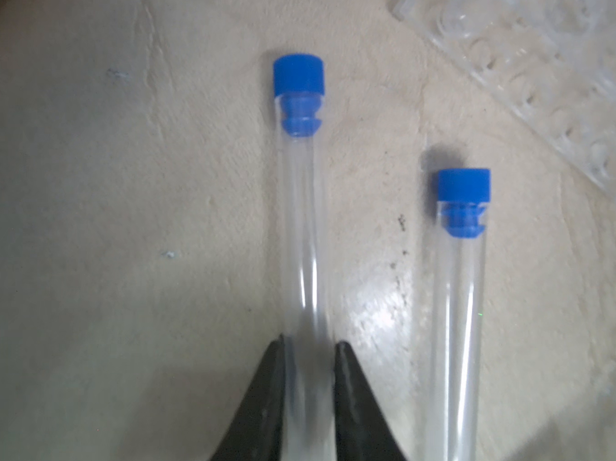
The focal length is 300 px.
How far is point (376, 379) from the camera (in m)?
0.102
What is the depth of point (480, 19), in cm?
10.7
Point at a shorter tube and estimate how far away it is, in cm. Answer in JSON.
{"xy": [465, 185], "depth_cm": 9.3}
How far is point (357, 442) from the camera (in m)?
0.063
